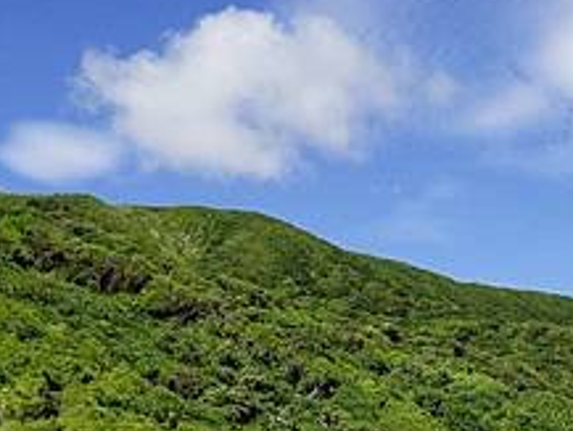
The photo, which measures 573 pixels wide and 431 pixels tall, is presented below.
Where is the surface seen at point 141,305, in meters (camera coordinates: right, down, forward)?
(-8.68, 5.51, 76.10)

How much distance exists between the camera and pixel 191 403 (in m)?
59.9

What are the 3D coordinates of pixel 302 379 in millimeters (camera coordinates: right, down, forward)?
(904, 9490, 71193)

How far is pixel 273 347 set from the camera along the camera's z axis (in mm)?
75176

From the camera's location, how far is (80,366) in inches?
2279

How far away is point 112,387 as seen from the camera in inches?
2231

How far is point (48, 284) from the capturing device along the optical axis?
7222 cm

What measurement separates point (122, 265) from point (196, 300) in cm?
569

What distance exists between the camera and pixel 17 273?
71.6 m

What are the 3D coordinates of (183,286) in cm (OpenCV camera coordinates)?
(-661, 471, 8164)

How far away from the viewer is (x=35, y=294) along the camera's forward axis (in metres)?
68.7

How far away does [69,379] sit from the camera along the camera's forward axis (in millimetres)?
56102

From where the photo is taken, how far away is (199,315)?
3047 inches
